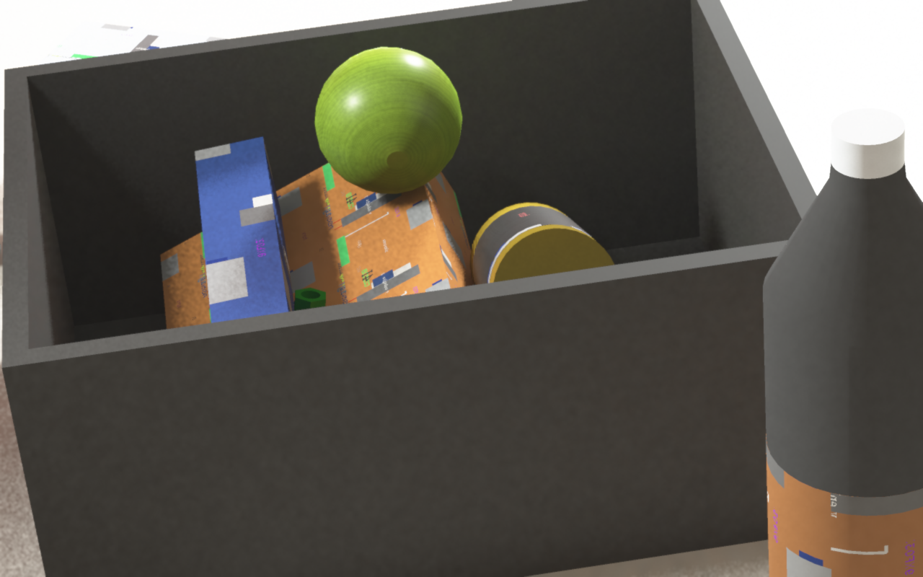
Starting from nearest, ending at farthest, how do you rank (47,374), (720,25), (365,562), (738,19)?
(47,374) < (365,562) < (720,25) < (738,19)

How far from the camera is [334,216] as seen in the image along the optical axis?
4.859 ft

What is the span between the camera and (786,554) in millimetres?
1190

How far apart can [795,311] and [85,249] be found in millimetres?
568

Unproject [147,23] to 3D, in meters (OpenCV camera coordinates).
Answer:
(-0.223, -0.188, 1.914)

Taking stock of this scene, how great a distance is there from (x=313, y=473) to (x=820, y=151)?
1.686 ft

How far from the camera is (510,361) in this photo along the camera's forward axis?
1.292 meters

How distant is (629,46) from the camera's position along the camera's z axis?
1.538 metres

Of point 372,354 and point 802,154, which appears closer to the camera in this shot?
point 372,354

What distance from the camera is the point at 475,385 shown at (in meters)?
1.296

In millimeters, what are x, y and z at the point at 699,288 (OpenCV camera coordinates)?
(113, 0, 1284)

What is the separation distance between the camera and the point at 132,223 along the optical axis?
1.554m

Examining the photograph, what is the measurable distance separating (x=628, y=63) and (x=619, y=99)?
0.024 m

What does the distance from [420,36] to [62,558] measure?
14.93 inches

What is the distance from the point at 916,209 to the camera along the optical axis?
1.107 metres

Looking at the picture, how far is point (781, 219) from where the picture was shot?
1357 millimetres

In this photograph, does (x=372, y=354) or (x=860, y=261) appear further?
(x=372, y=354)
